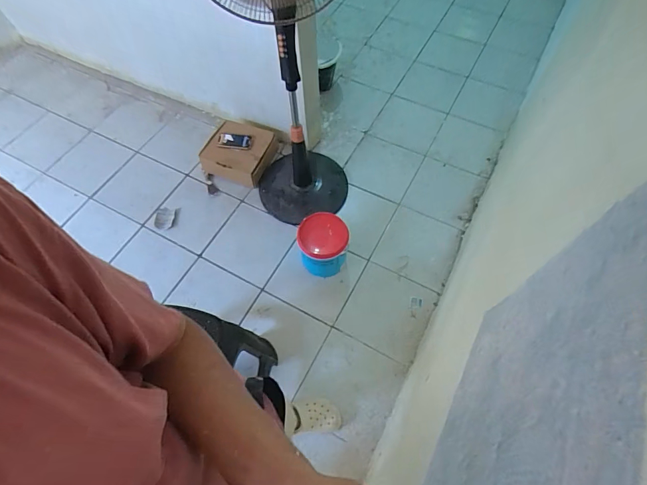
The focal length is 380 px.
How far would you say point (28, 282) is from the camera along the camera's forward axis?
194mm

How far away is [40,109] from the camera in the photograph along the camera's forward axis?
1742 millimetres

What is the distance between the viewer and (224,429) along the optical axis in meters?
0.307

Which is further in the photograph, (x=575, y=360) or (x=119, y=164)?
(x=119, y=164)

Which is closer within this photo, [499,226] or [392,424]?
[392,424]

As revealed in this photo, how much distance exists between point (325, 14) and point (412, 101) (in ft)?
2.062

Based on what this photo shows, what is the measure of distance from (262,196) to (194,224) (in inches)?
11.53

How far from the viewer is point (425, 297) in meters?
1.379

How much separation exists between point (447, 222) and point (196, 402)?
53.72 inches

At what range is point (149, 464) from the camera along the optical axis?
10.05 inches

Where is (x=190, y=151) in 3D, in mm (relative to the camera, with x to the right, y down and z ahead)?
(-573, -392, 1628)

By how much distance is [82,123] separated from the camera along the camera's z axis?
1.675m

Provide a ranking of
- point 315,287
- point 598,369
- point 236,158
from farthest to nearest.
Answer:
point 236,158
point 315,287
point 598,369

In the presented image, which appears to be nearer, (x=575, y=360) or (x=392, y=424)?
(x=575, y=360)

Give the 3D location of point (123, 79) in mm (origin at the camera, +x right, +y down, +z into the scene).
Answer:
(-946, -770, 1777)

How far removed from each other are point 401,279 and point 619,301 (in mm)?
1192

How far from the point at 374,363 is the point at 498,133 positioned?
3.734ft

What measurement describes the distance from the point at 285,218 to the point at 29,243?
53.31 inches

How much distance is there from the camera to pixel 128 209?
1.547 metres

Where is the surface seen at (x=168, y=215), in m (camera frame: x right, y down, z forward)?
(-0.628, -0.109, 1.523)

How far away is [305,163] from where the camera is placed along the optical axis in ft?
5.276

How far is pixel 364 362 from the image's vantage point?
50.83 inches

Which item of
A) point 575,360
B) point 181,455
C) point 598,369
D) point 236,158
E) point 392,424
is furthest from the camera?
point 236,158
